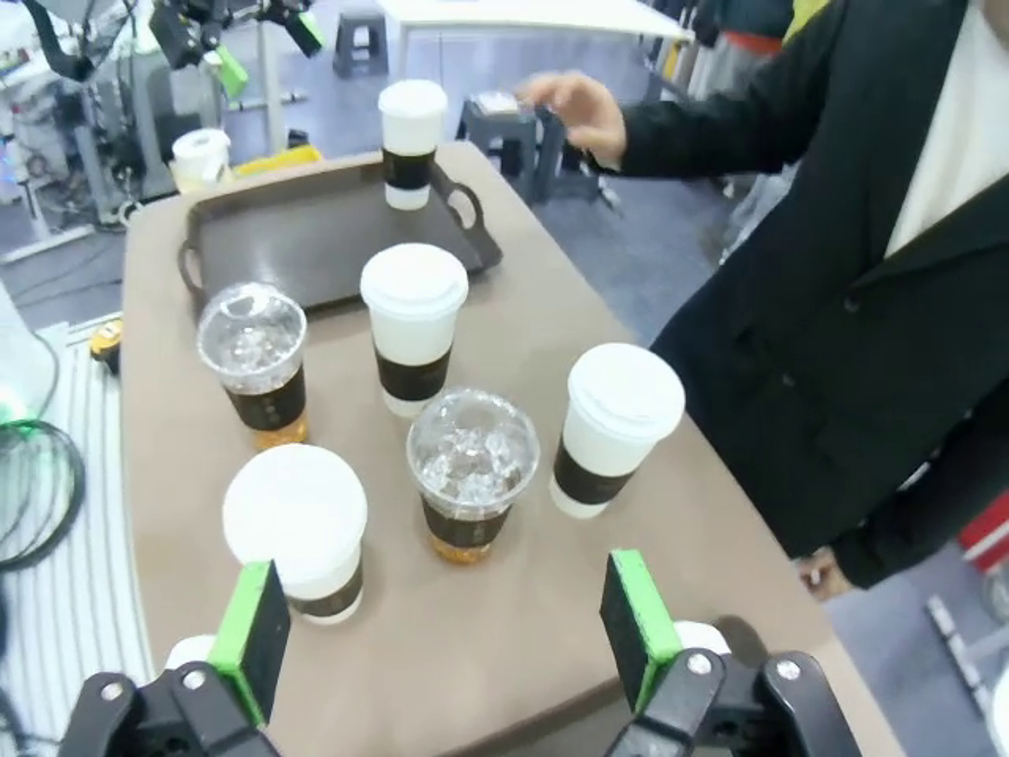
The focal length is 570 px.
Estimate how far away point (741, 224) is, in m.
2.32
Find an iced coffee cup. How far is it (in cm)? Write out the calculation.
Position in the image: (470, 442)
Edge pixels: (409, 440), (515, 502)
Size in the image = sqrt((515 - 409)^2 + (502 - 440)^2) = 123 px
Real size ≈ 8.4 cm
Distance from the camera = focal length * real size / size in the image = 570 * 8.4 / 123 = 38.9 cm
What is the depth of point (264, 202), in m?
0.76
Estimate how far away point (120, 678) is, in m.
0.07
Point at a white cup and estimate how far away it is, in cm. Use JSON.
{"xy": [415, 103], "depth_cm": 66.1}
